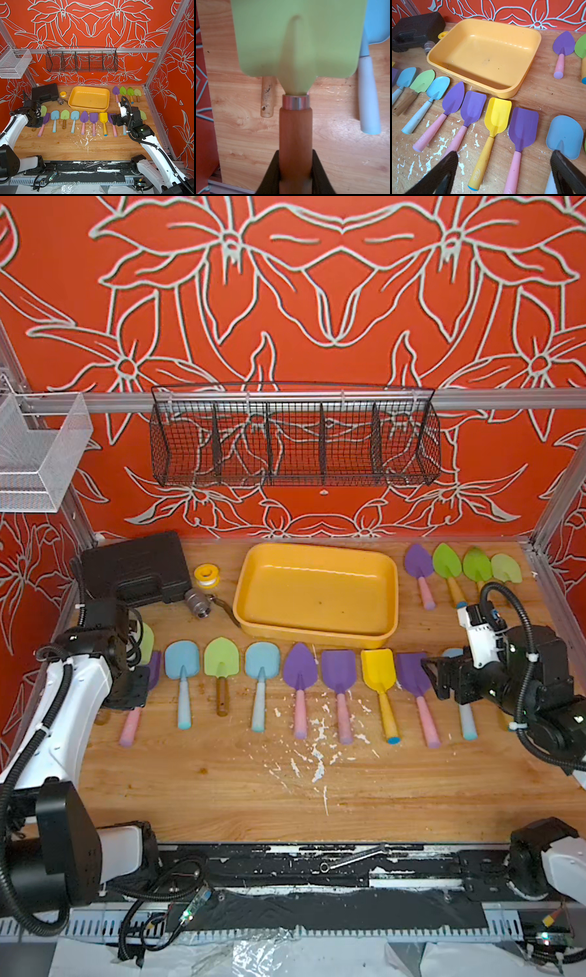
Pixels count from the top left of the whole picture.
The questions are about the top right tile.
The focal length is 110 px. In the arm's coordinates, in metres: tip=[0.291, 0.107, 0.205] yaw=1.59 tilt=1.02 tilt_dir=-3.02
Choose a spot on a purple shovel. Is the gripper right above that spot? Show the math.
Purple shovel: at (523, 128)
Spot straight below the gripper: (517, 162)
Gap right in the picture ≈ 0.018 m
Gap up in the picture ≈ 0.074 m
Picture right, in the arm's axes = (cos(yaw), sin(yaw)) = (cos(1.59), sin(1.59)) = (-0.019, 1.000)
Picture up, in the arm's axes = (-sin(yaw), cos(yaw)) = (-1.000, -0.019)
Move = gap right × picture right + gap up × picture up = 0.018 × (-0.019, 1.000) + 0.074 × (-1.000, -0.019) = (-0.074, 0.017) m
New position = tip + move = (0.291, 0.107) + (-0.074, 0.017) = (0.217, 0.124) m
Distance to move = √((-0.074)² + 0.017²) = 0.076 m
Lined up (within 0.02 m)? 0.076 ≥ 0.02, so no
